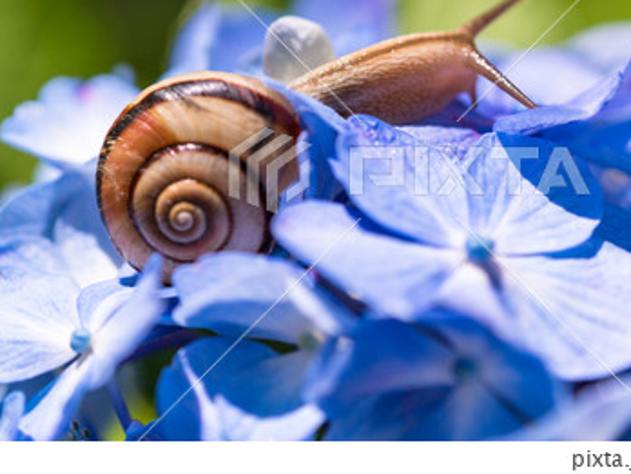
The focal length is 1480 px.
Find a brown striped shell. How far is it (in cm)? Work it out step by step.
Pixel: (196, 167)
Edge pixels: (111, 237), (283, 98)
Size in the image = sqrt((283 - 111)**2 + (237 - 98)**2) = 221 px
True size ~ 2.3 cm
Distance from the camera = focal length * true size / size in the image = 1480 * 2.3 / 221 = 15.4 cm
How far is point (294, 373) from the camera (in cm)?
14.9
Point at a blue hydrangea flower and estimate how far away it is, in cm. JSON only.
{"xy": [485, 249], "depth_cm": 14.5}
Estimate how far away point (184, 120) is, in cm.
15.7
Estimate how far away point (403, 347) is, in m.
0.137
